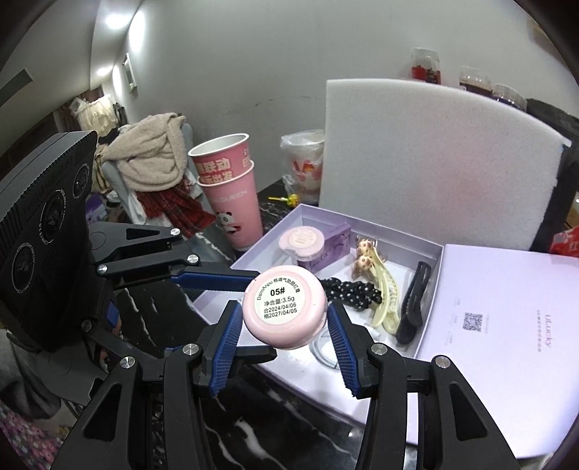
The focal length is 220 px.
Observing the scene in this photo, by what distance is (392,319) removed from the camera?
0.21 m

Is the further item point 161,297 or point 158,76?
point 158,76

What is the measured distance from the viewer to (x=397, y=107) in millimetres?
209

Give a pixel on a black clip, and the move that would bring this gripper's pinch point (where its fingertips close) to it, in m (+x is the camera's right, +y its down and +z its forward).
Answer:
(413, 307), offset (0.137, 0.030, 0.078)

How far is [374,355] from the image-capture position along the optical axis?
0.07 meters

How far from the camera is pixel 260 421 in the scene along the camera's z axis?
0.17 m

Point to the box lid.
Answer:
(507, 307)

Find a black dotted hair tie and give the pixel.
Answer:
(351,291)

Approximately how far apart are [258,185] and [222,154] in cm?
65.0

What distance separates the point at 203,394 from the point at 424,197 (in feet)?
0.95

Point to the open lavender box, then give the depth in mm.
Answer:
(253, 253), 282 mm

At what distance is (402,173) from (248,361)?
0.883 ft

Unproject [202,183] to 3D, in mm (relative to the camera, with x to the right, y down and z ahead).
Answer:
(-116, -88, 285)

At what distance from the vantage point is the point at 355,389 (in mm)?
64

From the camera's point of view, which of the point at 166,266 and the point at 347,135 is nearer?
the point at 166,266

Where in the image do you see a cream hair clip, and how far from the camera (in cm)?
[384,289], 23.7 cm

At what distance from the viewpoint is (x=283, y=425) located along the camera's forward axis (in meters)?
0.16

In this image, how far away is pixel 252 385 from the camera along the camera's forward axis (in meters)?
0.20

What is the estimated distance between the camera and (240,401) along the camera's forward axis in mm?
188

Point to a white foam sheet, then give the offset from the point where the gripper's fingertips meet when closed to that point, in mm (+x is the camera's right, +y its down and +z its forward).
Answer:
[434,163], offset (174, -135, 77)

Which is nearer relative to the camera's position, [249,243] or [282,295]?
[282,295]

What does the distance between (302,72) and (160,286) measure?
596 millimetres

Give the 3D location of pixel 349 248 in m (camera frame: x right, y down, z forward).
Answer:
(0.091, 0.002, 0.310)
